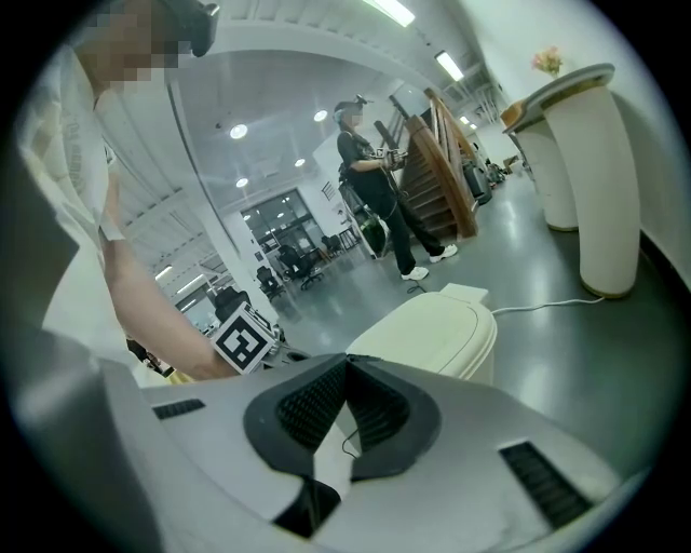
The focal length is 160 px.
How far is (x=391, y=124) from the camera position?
11.420 ft

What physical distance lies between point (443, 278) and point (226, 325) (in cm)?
132.0

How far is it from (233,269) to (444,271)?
2.869 meters

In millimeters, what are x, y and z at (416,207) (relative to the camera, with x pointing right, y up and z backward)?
(1112, 1050, -2363)

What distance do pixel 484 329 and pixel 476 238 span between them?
161.4 centimetres

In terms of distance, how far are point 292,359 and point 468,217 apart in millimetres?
1849

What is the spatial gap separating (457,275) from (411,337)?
1.036m

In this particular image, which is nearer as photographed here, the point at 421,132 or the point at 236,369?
the point at 236,369

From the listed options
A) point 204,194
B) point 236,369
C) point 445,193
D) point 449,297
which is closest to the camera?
point 236,369

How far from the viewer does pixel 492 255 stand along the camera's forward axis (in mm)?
959

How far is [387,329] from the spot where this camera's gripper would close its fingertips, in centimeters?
26.4

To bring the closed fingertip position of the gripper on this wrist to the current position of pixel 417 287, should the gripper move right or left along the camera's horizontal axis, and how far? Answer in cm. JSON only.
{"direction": "right", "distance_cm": 59.5}

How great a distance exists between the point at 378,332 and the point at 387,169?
3.858 ft

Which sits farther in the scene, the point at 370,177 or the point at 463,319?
the point at 370,177

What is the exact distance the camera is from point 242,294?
1936mm

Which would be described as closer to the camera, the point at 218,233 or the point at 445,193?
the point at 445,193

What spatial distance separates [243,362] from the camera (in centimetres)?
16.9

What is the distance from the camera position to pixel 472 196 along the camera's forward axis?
1.733m

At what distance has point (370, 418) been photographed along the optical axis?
0.072 meters

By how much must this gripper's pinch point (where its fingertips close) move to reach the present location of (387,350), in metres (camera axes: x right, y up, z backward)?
(0.083, -0.090, -0.176)

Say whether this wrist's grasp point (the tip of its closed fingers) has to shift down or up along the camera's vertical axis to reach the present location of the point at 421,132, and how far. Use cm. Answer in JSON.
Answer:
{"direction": "up", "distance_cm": 140.8}

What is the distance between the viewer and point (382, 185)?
1154mm

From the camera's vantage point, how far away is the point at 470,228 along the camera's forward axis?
1.385m

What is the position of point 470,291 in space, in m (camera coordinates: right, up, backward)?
(0.260, -0.036, -0.292)

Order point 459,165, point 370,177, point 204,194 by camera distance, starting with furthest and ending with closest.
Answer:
1. point 204,194
2. point 459,165
3. point 370,177

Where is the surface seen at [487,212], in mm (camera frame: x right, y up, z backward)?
(1880, 823, -1686)

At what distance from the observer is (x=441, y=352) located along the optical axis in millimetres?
211
